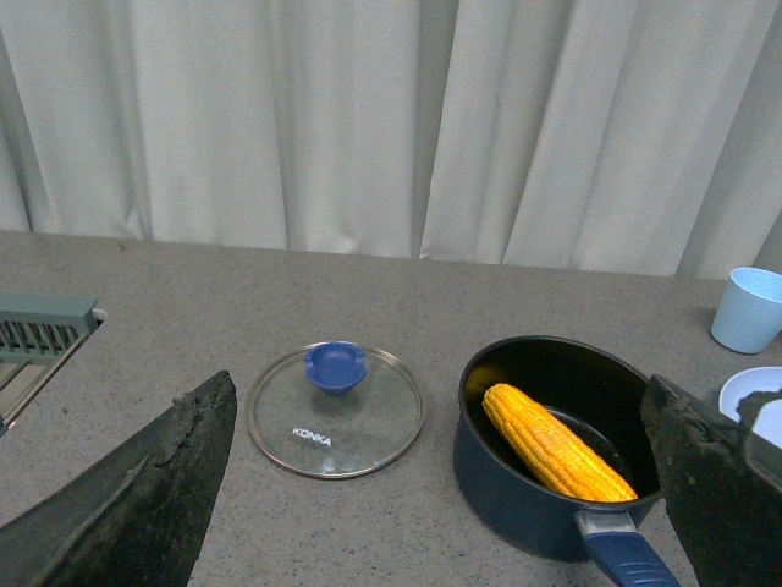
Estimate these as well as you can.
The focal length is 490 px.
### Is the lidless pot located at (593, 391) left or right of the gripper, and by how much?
right by 18 cm

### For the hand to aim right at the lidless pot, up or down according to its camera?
down

